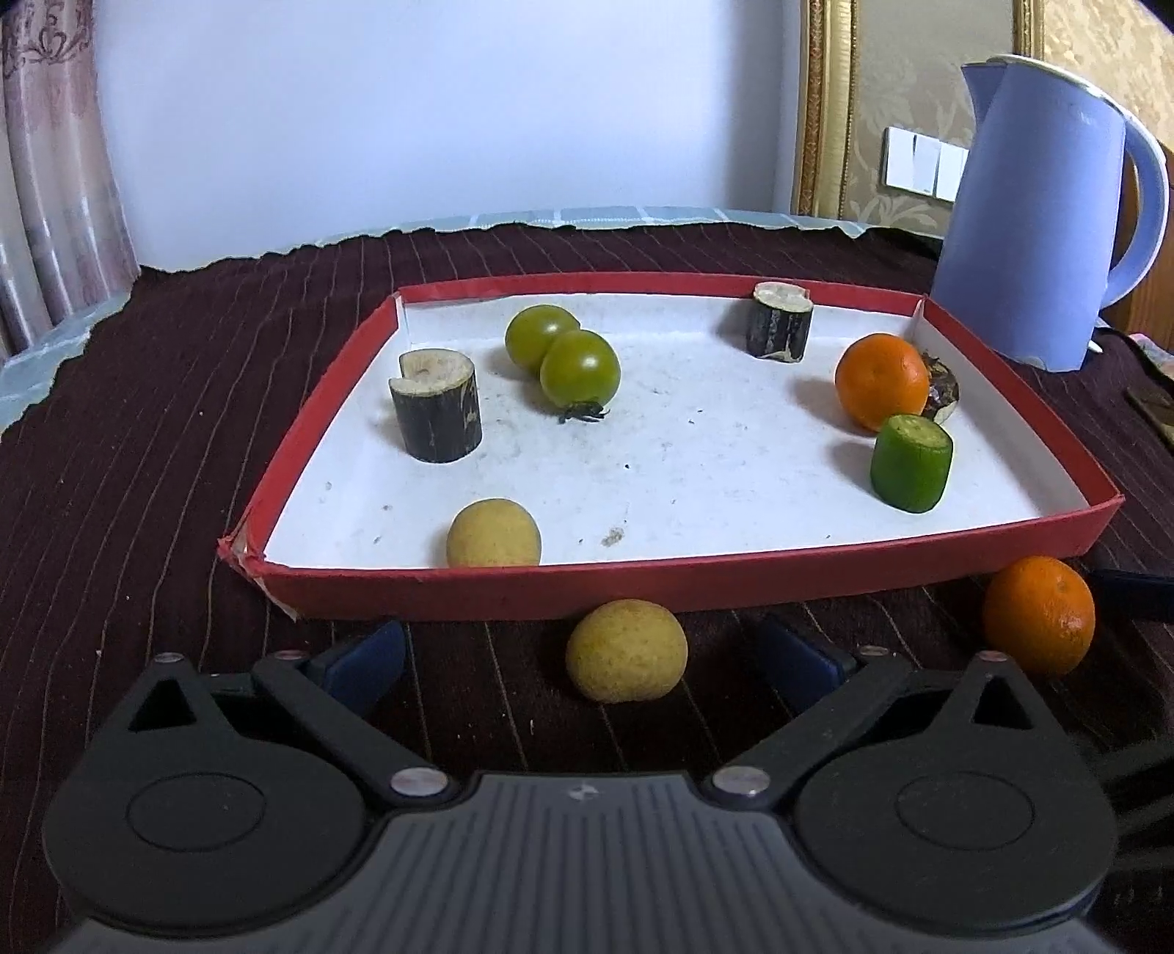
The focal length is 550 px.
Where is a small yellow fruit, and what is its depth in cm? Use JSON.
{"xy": [629, 650], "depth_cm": 12.6}
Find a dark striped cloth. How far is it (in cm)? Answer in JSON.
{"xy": [152, 439], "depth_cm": 23.7}
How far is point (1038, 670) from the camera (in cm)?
11.6
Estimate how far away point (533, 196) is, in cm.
75.6
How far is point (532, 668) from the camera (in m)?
0.146
